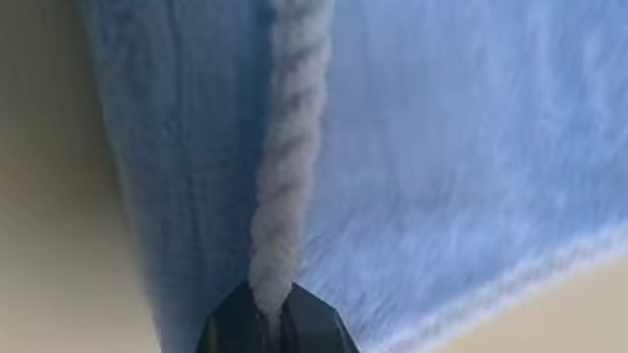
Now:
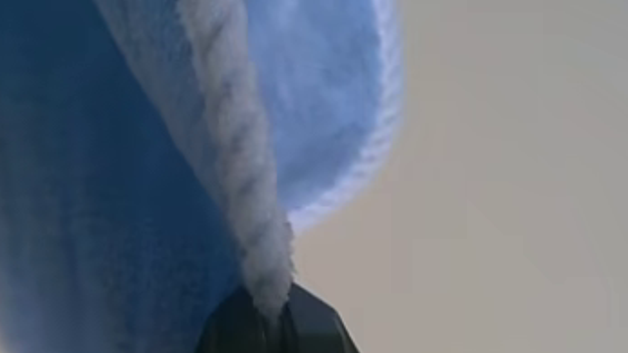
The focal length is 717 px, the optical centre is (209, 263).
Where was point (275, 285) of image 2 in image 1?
moved
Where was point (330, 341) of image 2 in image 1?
on the gripper
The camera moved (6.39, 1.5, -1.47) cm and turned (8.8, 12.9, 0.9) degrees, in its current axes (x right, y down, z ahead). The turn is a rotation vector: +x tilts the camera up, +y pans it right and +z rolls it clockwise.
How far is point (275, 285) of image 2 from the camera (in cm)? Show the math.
Same point in image 1: it moved, so can't triangulate
Depth by eye ~ 11.0 cm
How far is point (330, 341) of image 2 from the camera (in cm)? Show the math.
Same point in image 1: it moves with the camera, so can't triangulate
Depth by eye ~ 9.9 cm
